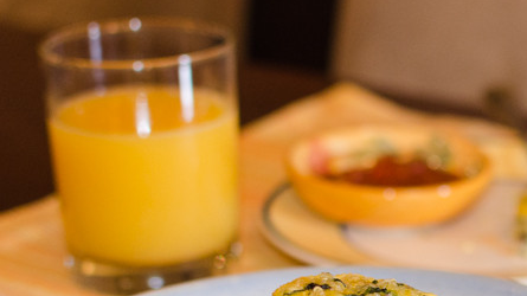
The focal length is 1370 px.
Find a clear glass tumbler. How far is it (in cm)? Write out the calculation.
Position in the image: (143, 148)
Edge pixels: (134, 18), (155, 288)
Span in pixels = sqrt((155 - 134)**2 + (288 - 18)**2) = 271 px
True span ~ 10.2 cm
Depth = focal length * true span / span in pixels = 1370 * 10.2 / 271 = 51.6 cm
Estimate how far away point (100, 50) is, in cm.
54.5
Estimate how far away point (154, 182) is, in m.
0.510
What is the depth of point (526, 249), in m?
0.541
